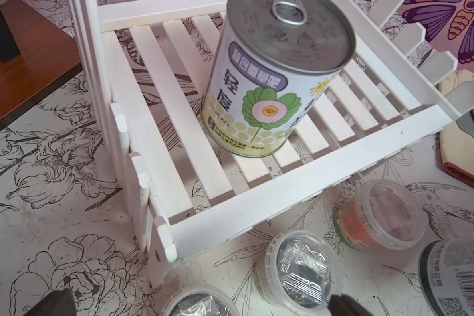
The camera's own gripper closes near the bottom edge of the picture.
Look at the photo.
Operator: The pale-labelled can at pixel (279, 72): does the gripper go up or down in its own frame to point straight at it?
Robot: up
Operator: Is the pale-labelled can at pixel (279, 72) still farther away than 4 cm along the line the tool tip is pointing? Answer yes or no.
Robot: yes
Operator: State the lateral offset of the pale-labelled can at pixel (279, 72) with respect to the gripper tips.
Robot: right by 1.5 in
